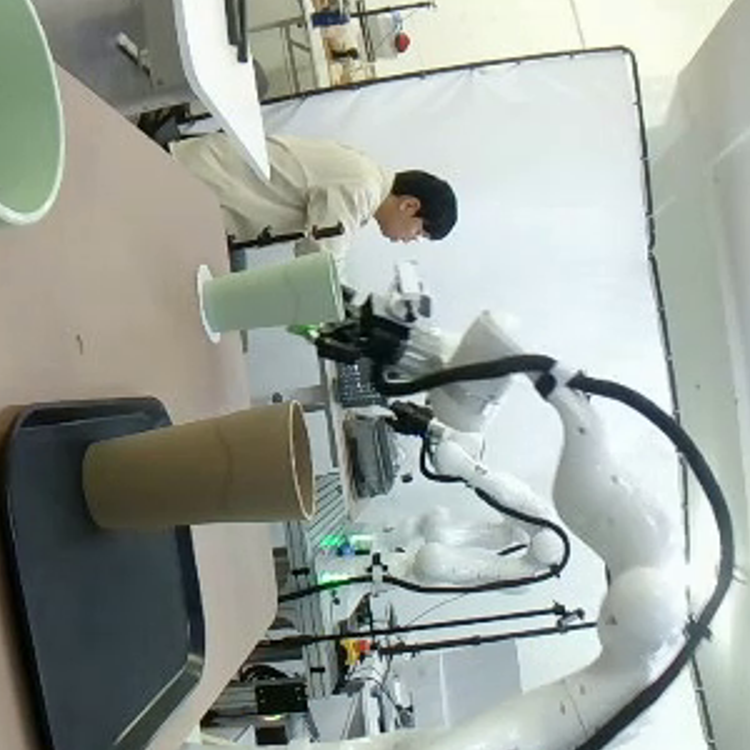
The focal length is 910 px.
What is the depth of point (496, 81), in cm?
334.1
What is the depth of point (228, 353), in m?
1.20
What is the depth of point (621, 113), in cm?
331.9
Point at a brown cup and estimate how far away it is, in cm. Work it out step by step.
Location: (238, 466)
Opposite edges: (193, 423), (202, 523)
Apparent span = √((202 - 193)² + (523 - 423)²) = 100 px
Actual span ≈ 6.9 cm
Depth = focal length × actual span / apparent span = 910 × 6.9 / 100 = 62.8 cm
